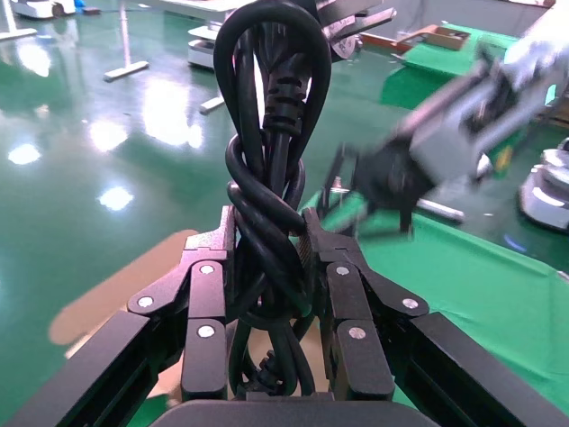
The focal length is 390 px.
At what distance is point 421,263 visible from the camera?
2.481ft

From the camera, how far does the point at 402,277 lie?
718 millimetres

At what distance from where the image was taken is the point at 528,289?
75.5 cm

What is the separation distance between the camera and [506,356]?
0.630 m

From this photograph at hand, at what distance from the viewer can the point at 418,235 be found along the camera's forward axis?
816 millimetres

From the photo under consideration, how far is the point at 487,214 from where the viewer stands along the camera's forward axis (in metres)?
2.256

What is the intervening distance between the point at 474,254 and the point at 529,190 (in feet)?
5.899

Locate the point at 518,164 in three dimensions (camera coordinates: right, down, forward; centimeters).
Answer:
(156.6, -33.0, 279.8)

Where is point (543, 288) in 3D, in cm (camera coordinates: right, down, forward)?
(47.5, 14.0, 76.6)

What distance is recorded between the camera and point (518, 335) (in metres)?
0.666

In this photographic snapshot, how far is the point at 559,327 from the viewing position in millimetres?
697

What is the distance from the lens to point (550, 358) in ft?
2.114

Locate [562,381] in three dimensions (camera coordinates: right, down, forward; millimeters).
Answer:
(408, 249, 615)
